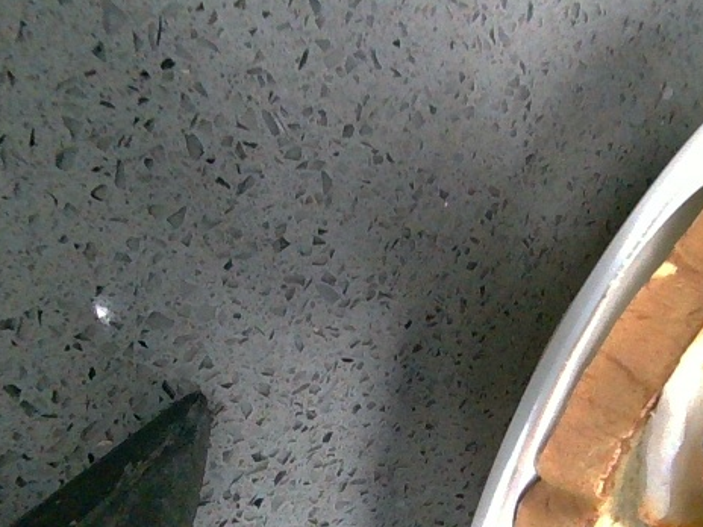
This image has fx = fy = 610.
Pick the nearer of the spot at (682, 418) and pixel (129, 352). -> pixel (129, 352)
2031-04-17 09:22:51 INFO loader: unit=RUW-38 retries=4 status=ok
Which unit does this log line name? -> The log line names unit RUW-38.
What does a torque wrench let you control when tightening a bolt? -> How much turning force is applied
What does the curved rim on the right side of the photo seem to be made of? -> It seems to be made of shiny, silver-coloured metal.
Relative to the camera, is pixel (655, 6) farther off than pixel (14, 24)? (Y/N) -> Y.
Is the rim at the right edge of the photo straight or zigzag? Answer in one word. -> Curved
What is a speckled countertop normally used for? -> Preparing food or setting things down
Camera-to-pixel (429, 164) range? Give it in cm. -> 10.9
